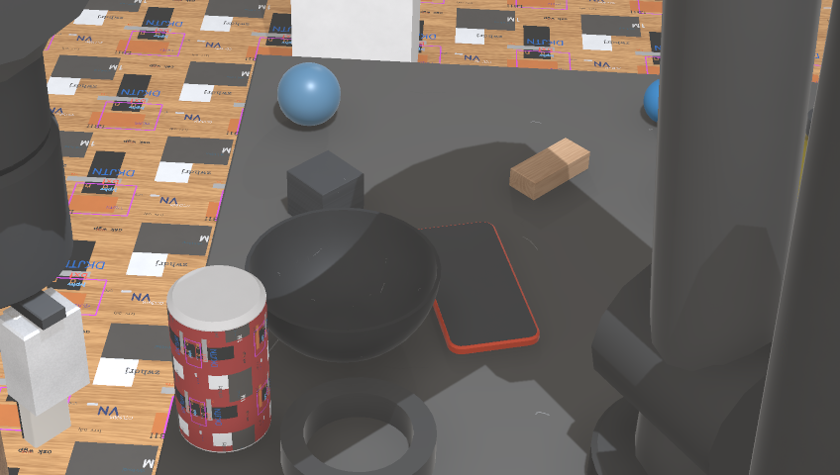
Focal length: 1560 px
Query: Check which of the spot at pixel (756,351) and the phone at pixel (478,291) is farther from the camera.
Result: phone at pixel (478,291)
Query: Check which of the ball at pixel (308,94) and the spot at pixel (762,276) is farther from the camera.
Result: ball at pixel (308,94)
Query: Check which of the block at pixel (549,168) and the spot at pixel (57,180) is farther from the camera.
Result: block at pixel (549,168)
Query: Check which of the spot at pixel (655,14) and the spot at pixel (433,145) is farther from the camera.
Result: spot at pixel (655,14)
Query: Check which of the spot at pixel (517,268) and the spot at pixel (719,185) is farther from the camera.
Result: spot at pixel (517,268)
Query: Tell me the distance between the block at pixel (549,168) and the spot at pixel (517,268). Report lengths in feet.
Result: 0.4
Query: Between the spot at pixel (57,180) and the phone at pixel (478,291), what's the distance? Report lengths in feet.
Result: 2.1
